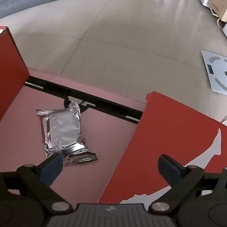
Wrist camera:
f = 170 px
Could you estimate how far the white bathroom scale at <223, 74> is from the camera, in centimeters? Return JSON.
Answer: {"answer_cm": 67}
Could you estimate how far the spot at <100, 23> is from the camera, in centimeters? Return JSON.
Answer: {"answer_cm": 79}
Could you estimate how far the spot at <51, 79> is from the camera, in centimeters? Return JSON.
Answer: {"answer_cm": 29}
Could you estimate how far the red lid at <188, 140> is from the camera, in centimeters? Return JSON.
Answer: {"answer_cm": 21}
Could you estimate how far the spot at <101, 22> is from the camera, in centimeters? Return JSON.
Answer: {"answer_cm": 80}
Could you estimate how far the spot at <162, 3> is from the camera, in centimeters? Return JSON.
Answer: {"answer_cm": 97}
